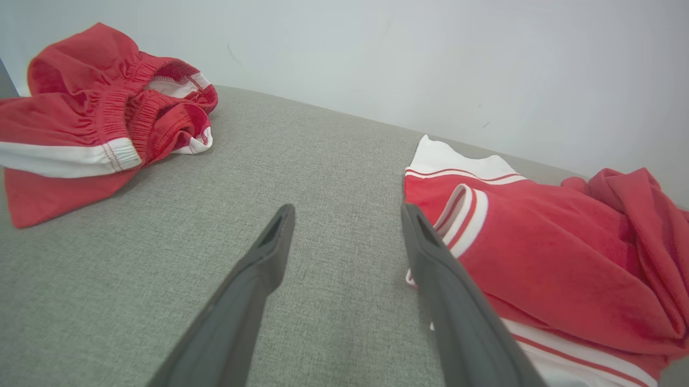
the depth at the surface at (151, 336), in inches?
Approximately 5.5 in
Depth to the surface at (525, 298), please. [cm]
Approximately 15.5 cm
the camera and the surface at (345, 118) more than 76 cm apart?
No
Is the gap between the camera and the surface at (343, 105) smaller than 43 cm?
No
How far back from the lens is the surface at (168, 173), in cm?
Approximately 22.6 cm
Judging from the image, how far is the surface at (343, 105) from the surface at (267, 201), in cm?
Approximately 43.6 cm
